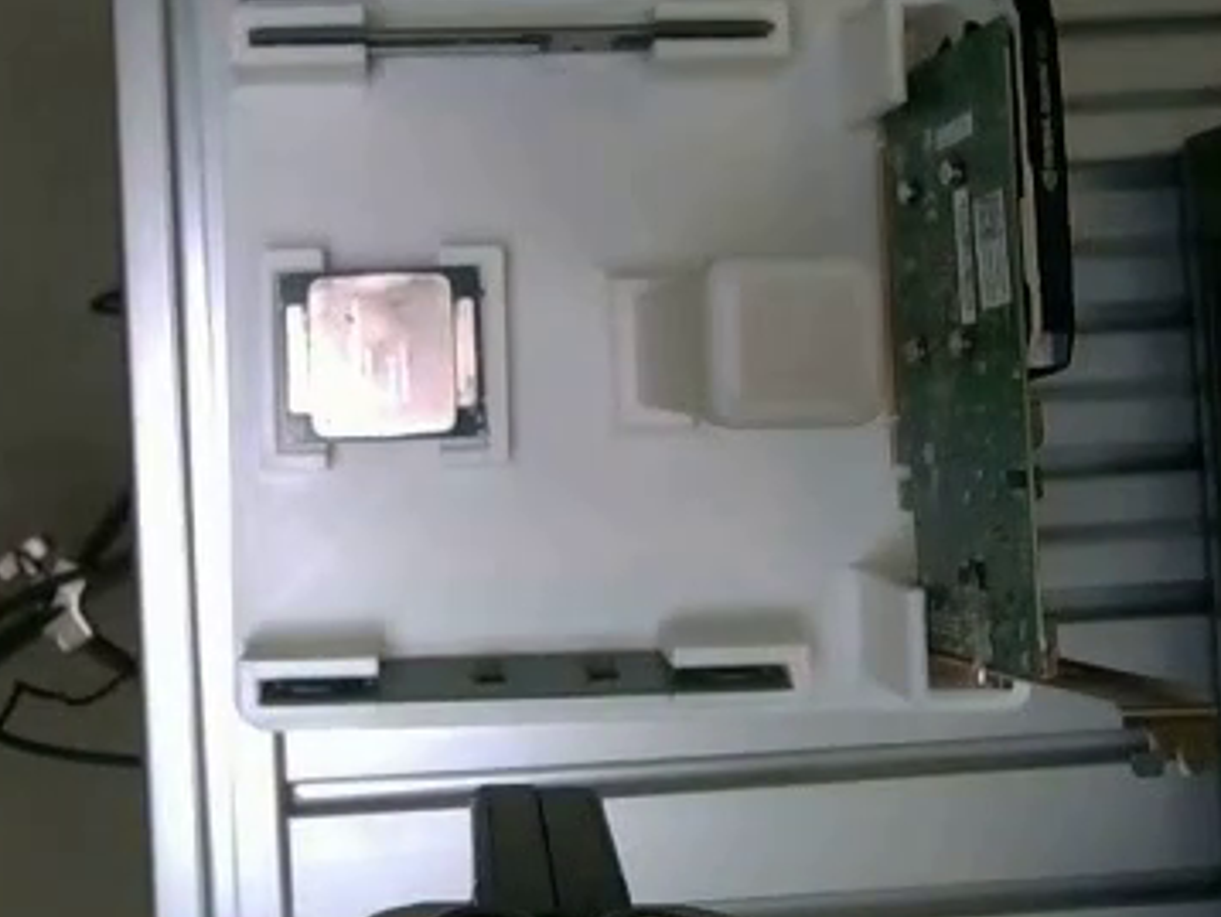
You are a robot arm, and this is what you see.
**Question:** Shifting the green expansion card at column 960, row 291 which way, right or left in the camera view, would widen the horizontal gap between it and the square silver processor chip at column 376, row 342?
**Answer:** right

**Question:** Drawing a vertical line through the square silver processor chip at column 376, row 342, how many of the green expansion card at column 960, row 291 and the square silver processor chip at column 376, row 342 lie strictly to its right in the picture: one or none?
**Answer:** one

